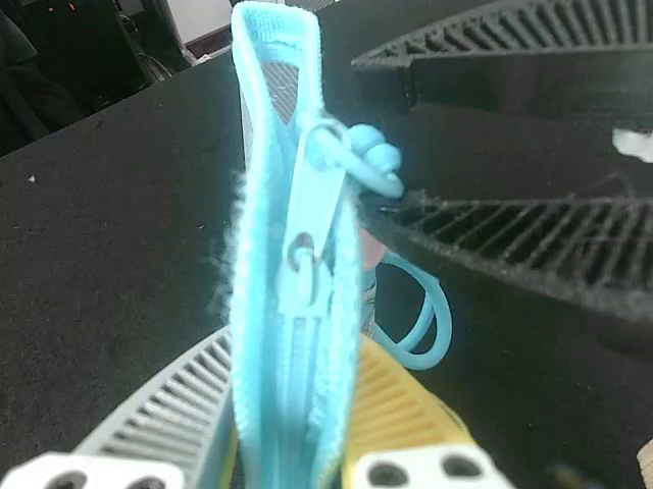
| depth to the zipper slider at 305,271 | 8.9 centimeters |
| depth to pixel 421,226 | 11.0 centimeters |
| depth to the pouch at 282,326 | 8.9 centimeters |
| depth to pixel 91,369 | 32.5 centimeters |
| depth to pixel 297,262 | 9.0 centimeters |
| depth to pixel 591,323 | 8.2 centimeters |
